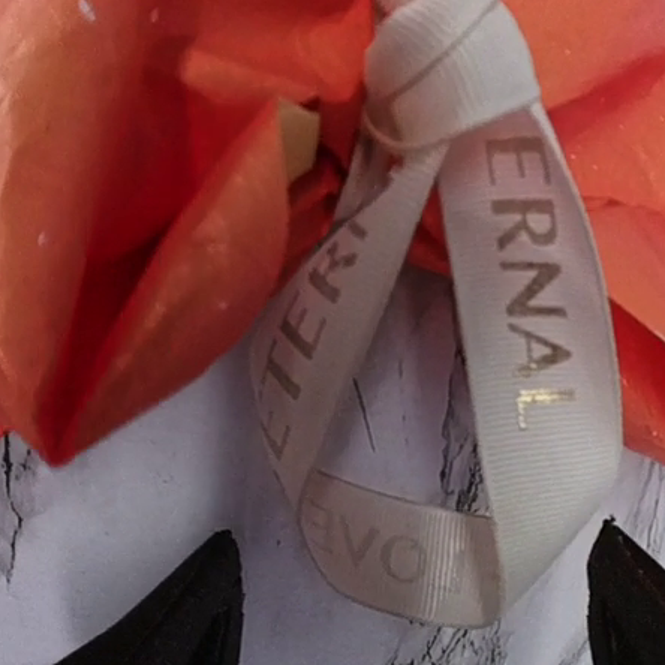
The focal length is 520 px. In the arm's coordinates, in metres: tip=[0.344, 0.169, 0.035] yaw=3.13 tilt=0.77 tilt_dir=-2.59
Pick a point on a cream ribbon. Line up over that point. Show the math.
Cream ribbon: pixel (450, 80)
Where the gripper would land: (346, 518)
Gap right in the picture ≈ -0.019 m, after correcting for the viewing angle (in raw pixels, the point is right of the landing spot)
Gap up in the picture ≈ 0.079 m
Picture right, in the arm's axes = (cos(yaw), sin(yaw)) = (cos(3.13), sin(3.13)) = (-1.000, 0.012)
Picture up, in the arm's axes = (-sin(yaw), cos(yaw)) = (-0.012, -1.000)
Move = gap right · picture right + gap up · picture up = -0.019 · (-1.000, 0.012) + 0.079 · (-0.012, -1.000) = (0.018, -0.079) m
Goal = tip + move = (0.344, 0.169) + (0.018, -0.079) = (0.362, 0.090) m
Length of the move = √(0.018² + (-0.079)²) = 0.081 m
Lined up already (within 0.02 m)? 0.081 ≥ 0.02, so no
